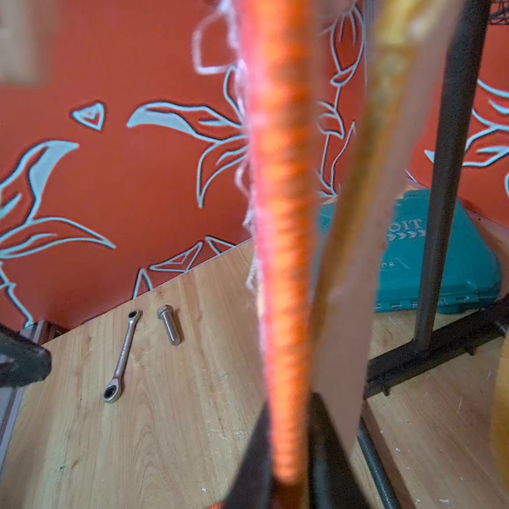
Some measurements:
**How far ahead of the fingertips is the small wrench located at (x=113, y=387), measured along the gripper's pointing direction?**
Estimated 7.6 inches.

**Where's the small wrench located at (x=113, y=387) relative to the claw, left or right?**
I'm going with left.

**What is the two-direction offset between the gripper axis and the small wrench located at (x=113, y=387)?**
You'd move 9.3 inches left and 9.1 inches down.

